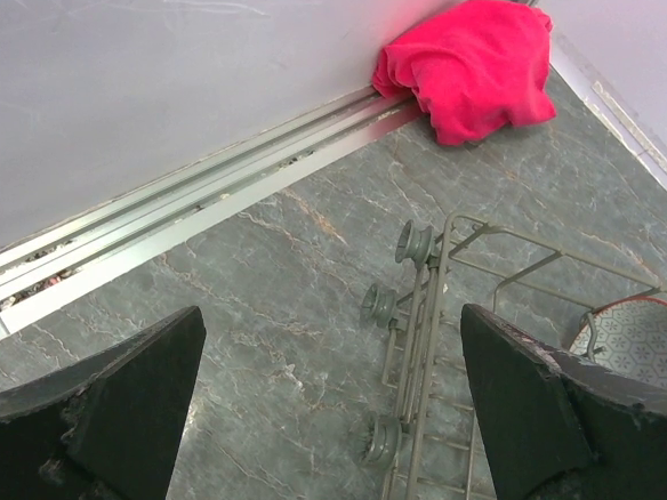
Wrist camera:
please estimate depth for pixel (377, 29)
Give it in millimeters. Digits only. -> 435
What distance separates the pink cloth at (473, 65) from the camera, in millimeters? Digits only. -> 397
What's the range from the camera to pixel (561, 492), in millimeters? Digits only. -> 76
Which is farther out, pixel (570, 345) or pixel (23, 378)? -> pixel (570, 345)
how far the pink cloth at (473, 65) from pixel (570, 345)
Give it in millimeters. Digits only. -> 263
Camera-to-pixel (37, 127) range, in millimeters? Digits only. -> 278
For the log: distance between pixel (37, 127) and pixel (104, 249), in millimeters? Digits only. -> 98
